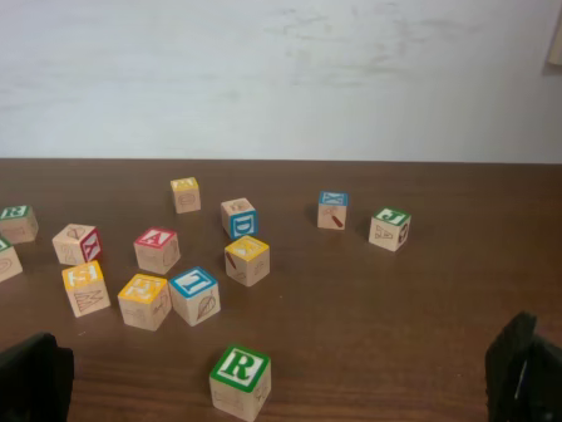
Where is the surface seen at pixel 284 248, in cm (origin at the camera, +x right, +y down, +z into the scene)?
(0.3, 3.9, 42.8)

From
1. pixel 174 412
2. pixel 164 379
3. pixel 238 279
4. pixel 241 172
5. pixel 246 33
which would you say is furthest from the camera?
pixel 241 172

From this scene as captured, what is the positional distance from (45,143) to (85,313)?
1.352 feet

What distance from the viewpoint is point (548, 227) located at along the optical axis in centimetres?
46.6

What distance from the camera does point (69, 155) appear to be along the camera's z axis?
0.643 m

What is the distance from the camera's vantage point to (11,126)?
2.039 feet

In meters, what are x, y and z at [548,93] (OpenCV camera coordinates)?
(0.363, -0.159, 0.567)

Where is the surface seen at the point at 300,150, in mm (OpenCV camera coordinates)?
(29, -93, 625)

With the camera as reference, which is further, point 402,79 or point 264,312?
point 402,79

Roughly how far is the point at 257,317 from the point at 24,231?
28.6 centimetres

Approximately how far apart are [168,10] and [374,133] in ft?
1.095

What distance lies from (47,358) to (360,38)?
551 mm

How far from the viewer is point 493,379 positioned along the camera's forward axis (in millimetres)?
95

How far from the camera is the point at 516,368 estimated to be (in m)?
0.086

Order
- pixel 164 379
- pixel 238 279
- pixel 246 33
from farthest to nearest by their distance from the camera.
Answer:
pixel 246 33 → pixel 238 279 → pixel 164 379

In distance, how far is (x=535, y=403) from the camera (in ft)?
0.266

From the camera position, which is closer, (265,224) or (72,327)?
(72,327)

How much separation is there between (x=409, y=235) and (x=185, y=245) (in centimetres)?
24.4

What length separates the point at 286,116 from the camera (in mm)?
600

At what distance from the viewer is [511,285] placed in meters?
0.380

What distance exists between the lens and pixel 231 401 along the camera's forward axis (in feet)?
0.842

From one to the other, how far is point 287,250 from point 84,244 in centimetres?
20.3
